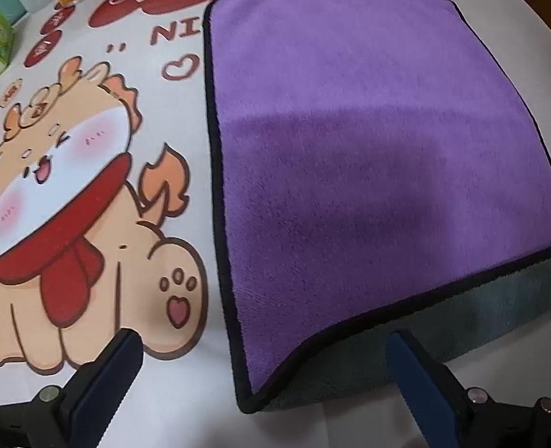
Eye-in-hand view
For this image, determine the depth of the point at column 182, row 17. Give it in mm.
215 millimeters
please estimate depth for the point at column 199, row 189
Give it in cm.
16.6 centimeters
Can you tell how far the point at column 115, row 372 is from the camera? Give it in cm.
8.1 centimeters
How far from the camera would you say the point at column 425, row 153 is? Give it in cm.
17.1 centimeters
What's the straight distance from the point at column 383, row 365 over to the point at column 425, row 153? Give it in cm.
13.2 centimeters
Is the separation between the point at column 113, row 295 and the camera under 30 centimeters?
yep
